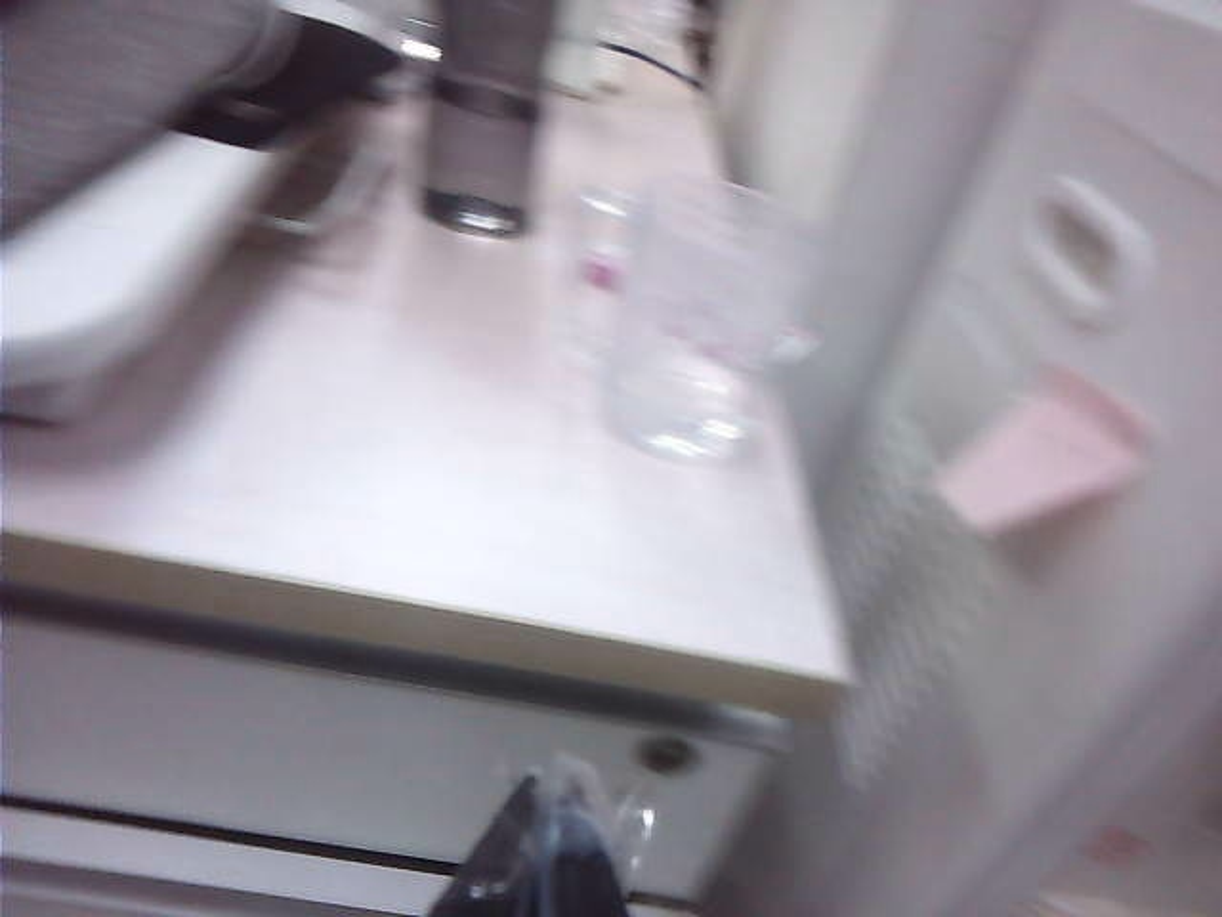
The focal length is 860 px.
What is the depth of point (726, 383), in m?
0.390
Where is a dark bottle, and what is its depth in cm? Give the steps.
Position in the image: (493, 39)
Opposite edges: (431, 108), (537, 119)
Apparent size = √((537 − 431)² + (119 − 108)²) = 107 px
Physical size ≈ 6.0 cm
Distance = focal length × physical size ÷ apparent size = 860 × 6.0 ÷ 107 = 48.2 cm
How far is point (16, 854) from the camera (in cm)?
39.7
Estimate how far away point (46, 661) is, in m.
0.336
